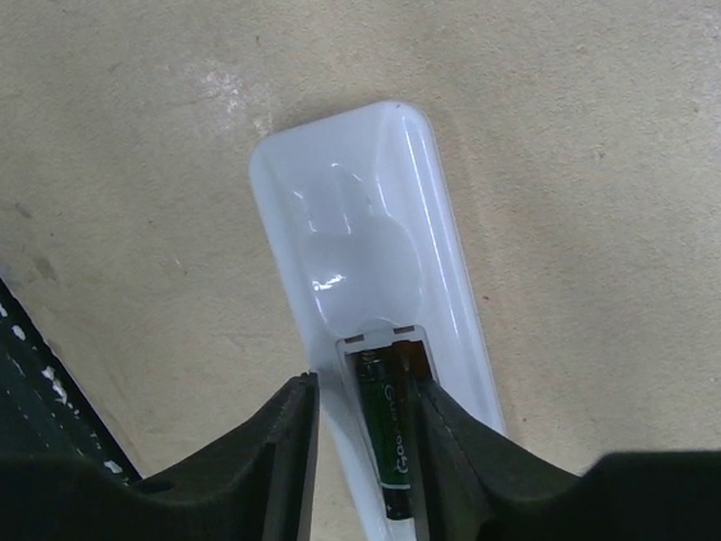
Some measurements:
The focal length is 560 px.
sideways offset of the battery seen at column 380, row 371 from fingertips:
5 mm to the right
